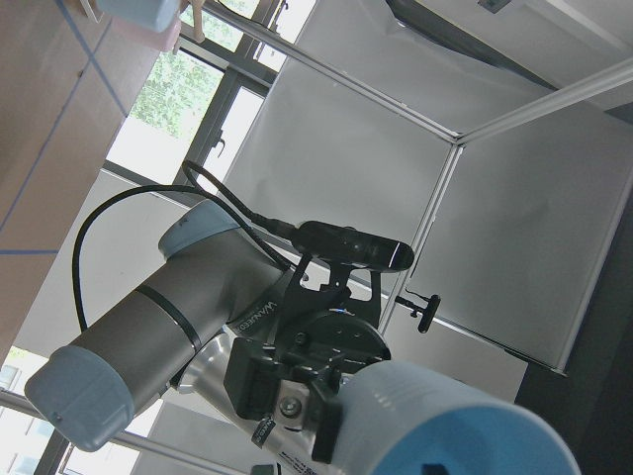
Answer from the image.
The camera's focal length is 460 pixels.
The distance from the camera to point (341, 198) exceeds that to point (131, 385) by two thousand three hundred forty-one millimetres.
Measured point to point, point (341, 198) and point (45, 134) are one thousand nine hundred seventy-nine millimetres apart.
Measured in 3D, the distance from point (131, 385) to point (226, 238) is one hundred forty-six millimetres.
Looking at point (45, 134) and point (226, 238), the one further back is point (45, 134).
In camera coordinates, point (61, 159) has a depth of nine hundred thirty-three millimetres.
